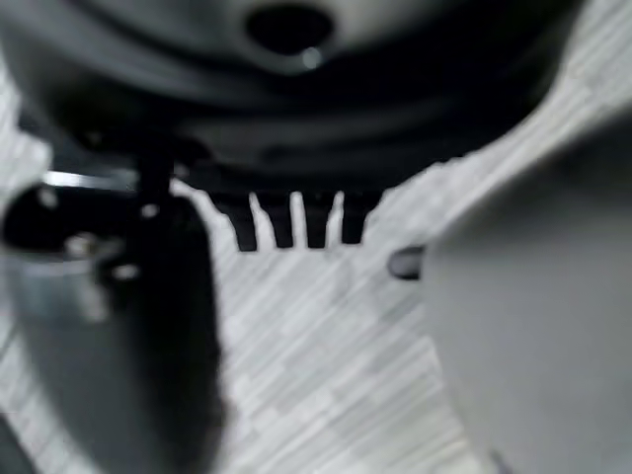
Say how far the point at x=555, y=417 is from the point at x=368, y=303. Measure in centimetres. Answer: 49.5 cm
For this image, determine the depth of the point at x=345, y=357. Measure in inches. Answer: 25.8 in
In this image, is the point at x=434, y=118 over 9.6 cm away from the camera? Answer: no
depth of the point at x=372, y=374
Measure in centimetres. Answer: 64.4 cm
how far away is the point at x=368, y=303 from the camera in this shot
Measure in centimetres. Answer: 62.1 cm
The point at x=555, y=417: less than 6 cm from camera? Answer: no
